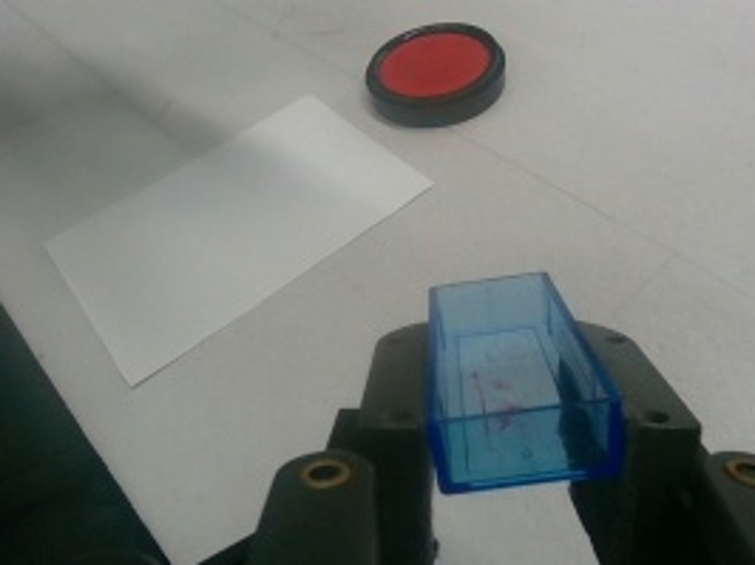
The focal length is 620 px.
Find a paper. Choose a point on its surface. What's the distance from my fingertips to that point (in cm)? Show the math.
Where the fingertips would meet: at (493, 375), depth ≈ 11.2 cm
Paper: at (168, 271), depth ≈ 26.0 cm
Forward = object depth − fingertip depth = 26.0 − 11.2 = 14.8 cm
Right of the fingertips ≈ -12.5 cm
Down from the fingertips ≈ -3.5 cm
Straight-line distance = √(forward² + right² + down²) = √(14.8² + (-12.5)² + (-3.5)²) = 19.7 cm
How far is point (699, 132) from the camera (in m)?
0.270
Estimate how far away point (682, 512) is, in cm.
7.5
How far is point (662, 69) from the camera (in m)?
0.298
